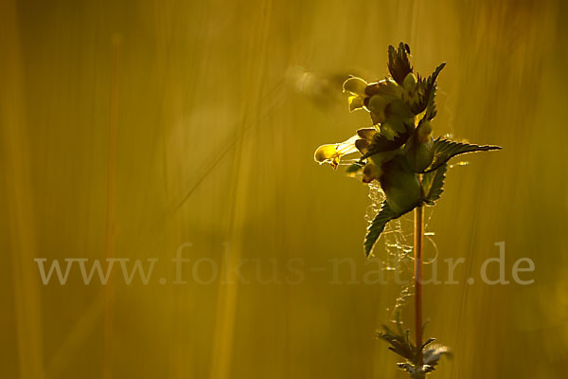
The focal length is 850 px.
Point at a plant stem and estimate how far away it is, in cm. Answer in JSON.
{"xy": [419, 277], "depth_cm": 23.2}
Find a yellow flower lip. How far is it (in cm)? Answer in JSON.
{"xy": [335, 152], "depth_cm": 26.2}
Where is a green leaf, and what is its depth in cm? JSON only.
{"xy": [453, 151], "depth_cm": 24.2}
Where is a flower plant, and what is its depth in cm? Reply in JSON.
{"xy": [399, 173], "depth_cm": 24.4}
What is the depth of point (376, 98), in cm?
24.5
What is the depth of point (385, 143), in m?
0.246
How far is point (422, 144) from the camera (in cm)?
24.0
